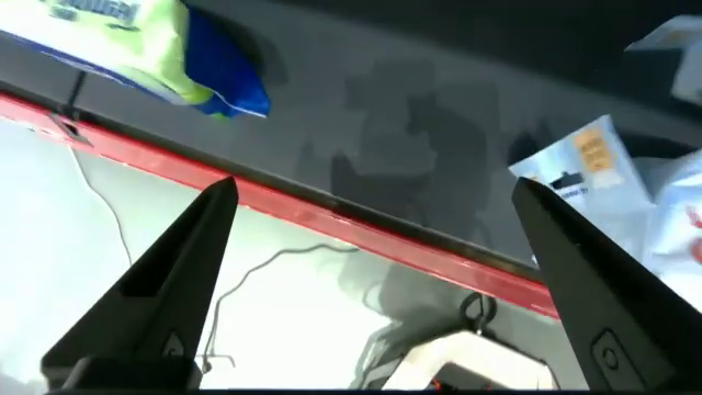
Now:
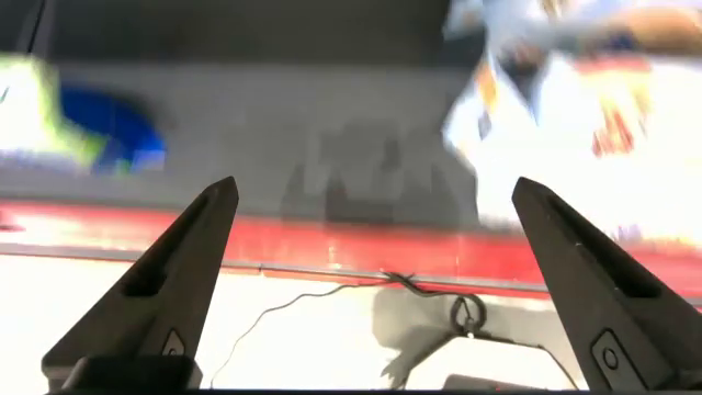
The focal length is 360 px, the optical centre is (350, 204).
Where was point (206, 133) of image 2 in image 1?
[315, 98]
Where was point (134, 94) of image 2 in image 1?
[240, 28]
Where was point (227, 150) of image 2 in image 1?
[334, 125]
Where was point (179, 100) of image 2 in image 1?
[291, 49]
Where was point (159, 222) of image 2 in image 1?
[243, 187]
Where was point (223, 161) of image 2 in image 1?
[327, 137]
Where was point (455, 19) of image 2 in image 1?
[656, 35]
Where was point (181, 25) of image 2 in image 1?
out of view
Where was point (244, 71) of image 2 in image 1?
[372, 33]
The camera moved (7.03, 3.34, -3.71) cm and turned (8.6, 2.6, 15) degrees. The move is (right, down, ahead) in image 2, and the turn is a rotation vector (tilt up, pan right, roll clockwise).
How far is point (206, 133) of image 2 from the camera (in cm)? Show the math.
In image 1: (315, 98)
Lens distortion: small
Without the rotation = (315, 98) rotated by (-8.6, -2.6, -15) degrees = (281, 168)
Parallax in x = 281 - 206 = 75 px
Pixels from centre = 281 - 350 = -69 px
Depth = (focal length * move right - pixels from centre * move ahead) / parallax = (360 * 7.03 - (-69) * (-3.71)) / 75 = (2530.8 - 255.99) / 75 = 2274.81 / 75 = 30.3 cm
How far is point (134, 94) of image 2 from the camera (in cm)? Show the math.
In image 1: (240, 28)
Lens distortion: small
Without the rotation = (240, 28) rotated by (-8.6, -2.6, -15) degrees = (195, 122)
Parallax in x = 195 - 134 = 61 px
Pixels from centre = 195 - 350 = -155 px
Depth = (focal length * move right - pixels from centre * move ahead) / parallax = (360 * 7.03 - (-155) * (-3.71)) / 61 = (2530.8 - 575.05) / 61 = 1955.75 / 61 = 32.1 cm
